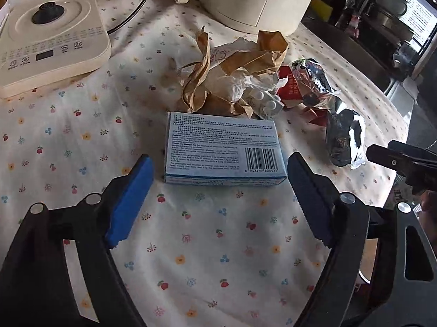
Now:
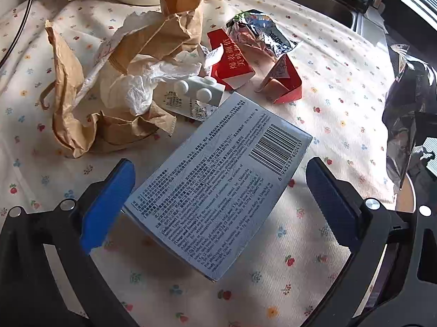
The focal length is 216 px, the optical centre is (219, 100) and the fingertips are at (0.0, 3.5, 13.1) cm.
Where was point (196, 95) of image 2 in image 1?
[266, 103]
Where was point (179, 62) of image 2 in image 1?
[262, 79]
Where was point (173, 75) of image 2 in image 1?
[257, 86]
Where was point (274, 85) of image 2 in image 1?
[311, 113]
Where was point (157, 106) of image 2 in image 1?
[244, 100]
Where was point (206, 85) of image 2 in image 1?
[274, 99]
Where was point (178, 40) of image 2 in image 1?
[266, 66]
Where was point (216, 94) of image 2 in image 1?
[278, 107]
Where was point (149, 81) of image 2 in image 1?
[244, 84]
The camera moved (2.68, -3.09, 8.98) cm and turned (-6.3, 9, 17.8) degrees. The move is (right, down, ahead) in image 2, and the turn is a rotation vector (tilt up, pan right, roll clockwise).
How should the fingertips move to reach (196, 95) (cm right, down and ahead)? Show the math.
Match in image 1: (266, 103)
Lens distortion: too large to triangulate
Depth ≈ 15.1 cm
Right of the camera = (x − centre x) × depth ÷ focal length = (196 − 219) × 15.1 ÷ 216 = -1.6 cm
Down from the camera = (y − centre y) × depth ÷ focal length = (95 − 100) × 15.1 ÷ 216 = -0.3 cm
Offset = (right, down, depth) − fingertips = (-1.6, -0.3, 15.1) − (0.0, 3.5, 13.1) = (-1.6, -3.8, 2.0) cm
Between the fingers? no
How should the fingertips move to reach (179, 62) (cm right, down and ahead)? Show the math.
Match in image 1: (262, 79)
Lens distortion: too large to triangulate
Depth ≈ 15.0 cm
Right of the camera = (x − centre x) × depth ÷ focal length = (179 − 219) × 15.0 ÷ 216 = -2.8 cm
Down from the camera = (y − centre y) × depth ÷ focal length = (62 − 100) × 15.0 ÷ 216 = -2.6 cm
Offset = (right, down, depth) − fingertips = (-2.8, -2.6, 15.0) − (0.0, 3.5, 13.1) = (-2.8, -6.1, 1.9) cm
Between the fingers? no
